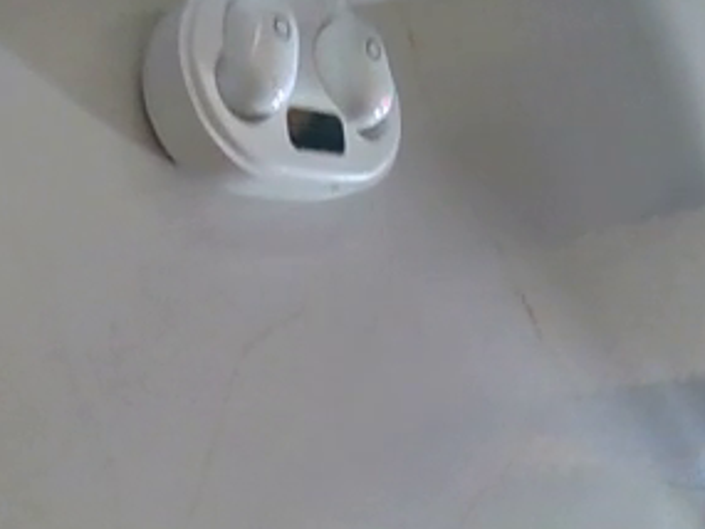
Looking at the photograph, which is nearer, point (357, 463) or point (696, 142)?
point (357, 463)

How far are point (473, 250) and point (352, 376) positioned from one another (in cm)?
6.1

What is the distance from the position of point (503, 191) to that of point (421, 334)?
0.06m

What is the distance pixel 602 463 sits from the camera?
0.28m

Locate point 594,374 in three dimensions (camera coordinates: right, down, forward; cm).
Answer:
(6.7, 3.2, 28.8)

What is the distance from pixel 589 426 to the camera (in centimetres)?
28.0

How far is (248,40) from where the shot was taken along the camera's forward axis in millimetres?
179

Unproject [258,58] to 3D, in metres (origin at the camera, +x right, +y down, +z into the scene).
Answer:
(-0.017, -0.037, 0.180)

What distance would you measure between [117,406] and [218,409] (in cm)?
2.3

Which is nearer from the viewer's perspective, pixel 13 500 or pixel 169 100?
pixel 13 500

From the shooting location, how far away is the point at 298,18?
0.19 meters

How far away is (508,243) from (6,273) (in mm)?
151

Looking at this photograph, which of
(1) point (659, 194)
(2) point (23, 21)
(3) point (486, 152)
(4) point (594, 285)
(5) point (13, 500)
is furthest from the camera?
(1) point (659, 194)

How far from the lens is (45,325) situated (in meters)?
0.15

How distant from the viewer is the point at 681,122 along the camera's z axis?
1.219 feet

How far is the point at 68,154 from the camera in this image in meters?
0.17

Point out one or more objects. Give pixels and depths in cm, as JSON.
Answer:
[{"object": "open white case", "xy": [298, 87], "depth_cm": 18.6}]

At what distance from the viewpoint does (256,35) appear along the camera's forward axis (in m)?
0.18
